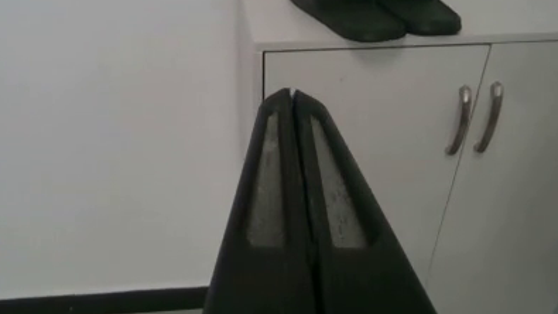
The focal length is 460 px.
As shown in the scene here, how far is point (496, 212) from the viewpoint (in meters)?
0.568

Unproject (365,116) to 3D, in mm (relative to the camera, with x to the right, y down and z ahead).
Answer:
(83, -40, 456)

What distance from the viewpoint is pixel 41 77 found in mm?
624

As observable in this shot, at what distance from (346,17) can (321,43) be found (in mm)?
42

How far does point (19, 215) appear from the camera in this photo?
0.747 metres

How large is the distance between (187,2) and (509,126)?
41.9 centimetres

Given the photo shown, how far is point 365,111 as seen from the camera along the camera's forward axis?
0.452 meters

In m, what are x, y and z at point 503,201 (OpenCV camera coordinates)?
(0.262, 0.051, 0.558)

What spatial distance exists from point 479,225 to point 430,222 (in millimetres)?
66

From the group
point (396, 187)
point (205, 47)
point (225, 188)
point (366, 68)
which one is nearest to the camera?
point (366, 68)

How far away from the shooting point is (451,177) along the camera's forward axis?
20.64 inches

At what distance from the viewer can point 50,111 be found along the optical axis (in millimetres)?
654

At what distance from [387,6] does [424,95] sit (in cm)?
9.4

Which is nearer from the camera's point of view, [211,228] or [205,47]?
[205,47]

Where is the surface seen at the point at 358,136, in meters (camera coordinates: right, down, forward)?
(0.078, -0.021, 0.468)

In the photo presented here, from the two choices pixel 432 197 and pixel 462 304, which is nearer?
pixel 432 197

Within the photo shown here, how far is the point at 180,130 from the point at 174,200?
0.448 feet

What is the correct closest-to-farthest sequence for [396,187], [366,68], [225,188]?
[366,68] < [396,187] < [225,188]

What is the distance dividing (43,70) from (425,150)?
0.513 m

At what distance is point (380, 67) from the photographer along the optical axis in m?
0.427

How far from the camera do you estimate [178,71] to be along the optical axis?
653mm

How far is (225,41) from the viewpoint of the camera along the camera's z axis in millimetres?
640

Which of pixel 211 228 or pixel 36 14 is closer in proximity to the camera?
pixel 36 14
